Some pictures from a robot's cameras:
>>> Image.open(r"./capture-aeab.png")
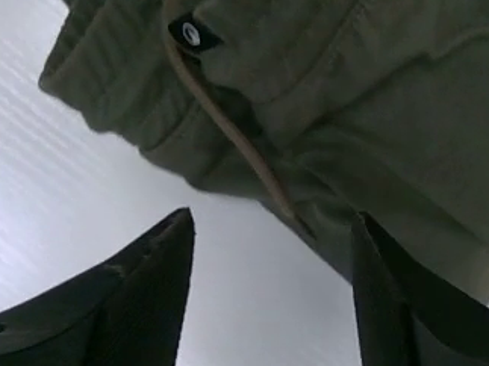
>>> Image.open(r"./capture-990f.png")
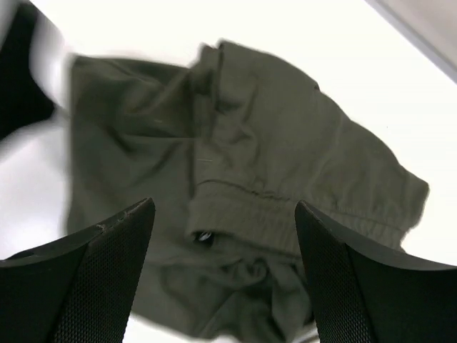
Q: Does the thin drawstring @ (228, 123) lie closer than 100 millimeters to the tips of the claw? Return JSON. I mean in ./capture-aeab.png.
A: {"estimate": true}
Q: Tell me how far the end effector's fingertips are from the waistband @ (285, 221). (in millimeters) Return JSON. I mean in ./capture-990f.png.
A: {"estimate_mm": 102}
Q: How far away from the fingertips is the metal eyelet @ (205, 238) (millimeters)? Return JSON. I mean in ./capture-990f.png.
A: {"estimate_mm": 104}
